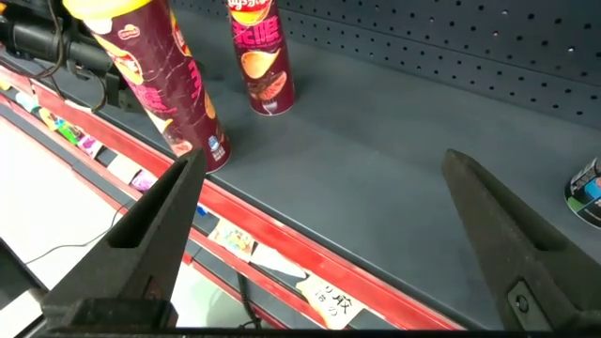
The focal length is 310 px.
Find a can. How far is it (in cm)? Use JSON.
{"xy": [257, 32], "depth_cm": 31.8}
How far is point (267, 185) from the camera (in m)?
0.354
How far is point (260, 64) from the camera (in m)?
0.351
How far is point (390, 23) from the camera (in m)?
0.414
